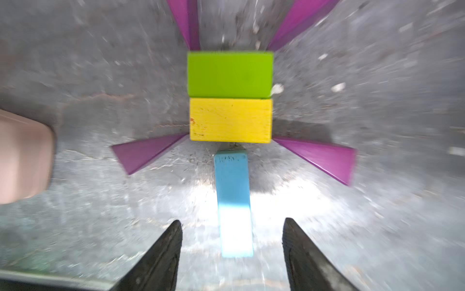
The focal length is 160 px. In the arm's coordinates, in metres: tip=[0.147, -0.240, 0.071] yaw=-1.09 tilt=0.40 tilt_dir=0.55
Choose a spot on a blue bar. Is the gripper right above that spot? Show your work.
Blue bar: pixel (234, 201)
Going straight down, the gripper lands at: (233, 198)
Offset right in the image ≈ 0.000 m
Offset up in the image ≈ -0.004 m
Image right, in the arm's axes = (cos(yaw), sin(yaw)) = (cos(-1.09), sin(-1.09)) = (0.462, -0.887)
Image up, in the arm's axes = (-sin(yaw), cos(yaw)) = (0.887, 0.462)
Move = offset right · image right + offset up · image up = 0.000 · (0.462, -0.887) + (-0.004) · (0.887, 0.462) = (-0.004, -0.002) m
New position = tip + move = (0.147, -0.240) + (-0.004, -0.002) = (0.143, -0.242) m
Length of the move = √((-0.004)² + (-0.002)²) = 0.004 m
Lined up (within 0.02 m)? 0.004 < 0.02, so yes
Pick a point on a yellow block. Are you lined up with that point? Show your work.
Yellow block: pixel (229, 119)
Going straight down, the gripper lands at: (233, 198)
Offset right in the image ≈ -0.002 m
Offset up in the image ≈ 0.062 m
Image right, in the arm's axes = (cos(yaw), sin(yaw)) = (cos(-1.09), sin(-1.09)) = (0.462, -0.887)
Image up, in the arm's axes = (-sin(yaw), cos(yaw)) = (0.887, 0.462)
Move = offset right · image right + offset up · image up = -0.002 · (0.462, -0.887) + 0.062 · (0.887, 0.462) = (0.054, 0.030) m
New position = tip + move = (0.147, -0.240) + (0.054, 0.030) = (0.201, -0.210) m
Length of the move = √(0.054² + 0.030²) = 0.062 m
Lined up (within 0.02 m)? 0.062 ≥ 0.02, so no
